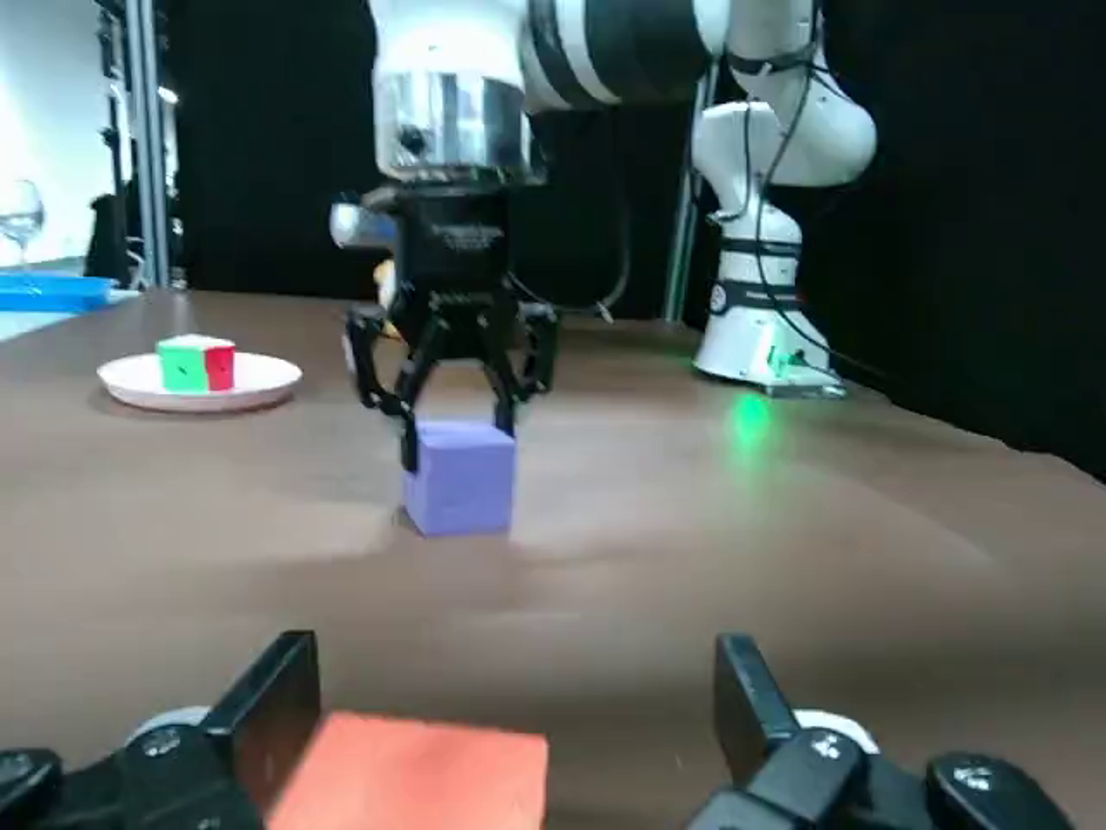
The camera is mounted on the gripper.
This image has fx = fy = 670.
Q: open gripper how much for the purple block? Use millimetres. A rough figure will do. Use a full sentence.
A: From the image, the width of the purple block is estimated at 74mm.
